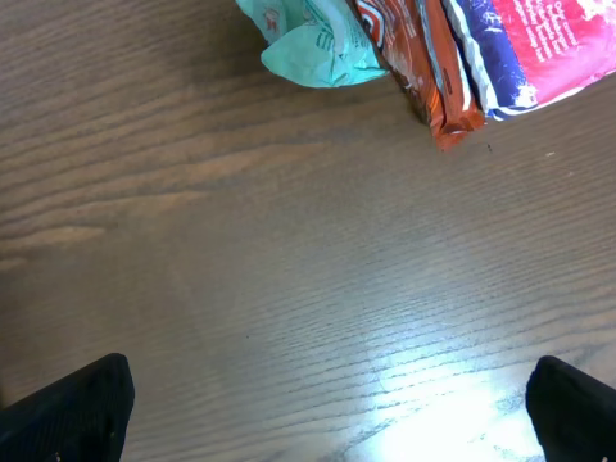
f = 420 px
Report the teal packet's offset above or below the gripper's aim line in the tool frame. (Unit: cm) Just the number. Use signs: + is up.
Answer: +6.0
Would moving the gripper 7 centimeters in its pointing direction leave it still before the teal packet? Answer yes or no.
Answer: Yes
